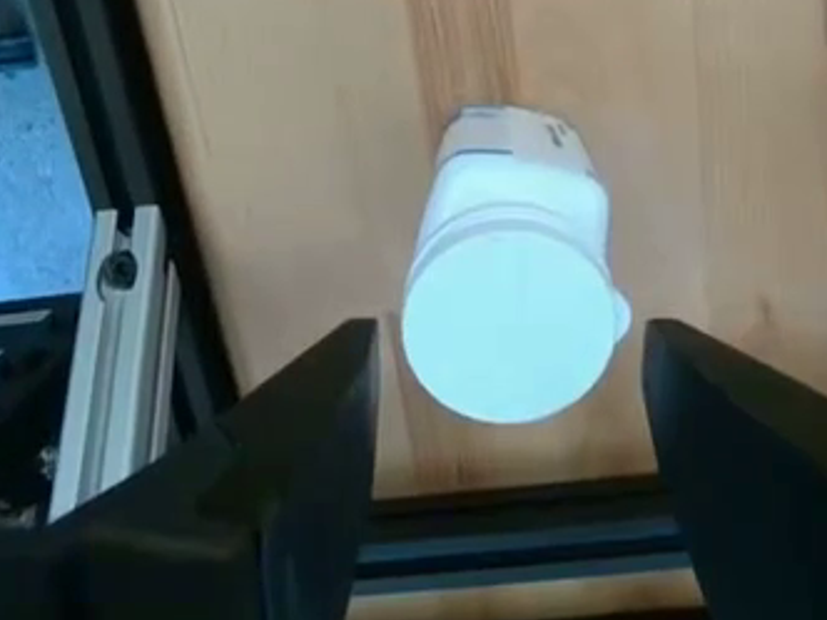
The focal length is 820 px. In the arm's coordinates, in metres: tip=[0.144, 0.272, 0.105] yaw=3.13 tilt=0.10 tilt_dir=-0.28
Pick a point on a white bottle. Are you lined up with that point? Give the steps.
White bottle: pixel (506, 275)
Where the gripper would land: (530, 257)
Error right in the picture ≈ -0.004 m
Error up in the picture ≈ -0.003 m
Picture right, in the arm's axes = (cos(yaw), sin(yaw)) = (cos(3.13), sin(3.13)) = (-1.000, 0.012)
Picture up, in the arm's axes = (-sin(yaw), cos(yaw)) = (-0.012, -1.000)
Move = error right × picture right + error up × picture up = -0.004 × (-1.000, 0.012) + (-0.003) × (-0.012, -1.000) = (0.004, 0.003) m
Target = tip + move = (0.144, 0.272) + (0.004, 0.003) = (0.148, 0.275) m
Length of the move = √(0.004² + 0.003²) = 0.005 m
Lined up (within 0.02 m)? 0.005 < 0.02, so yes
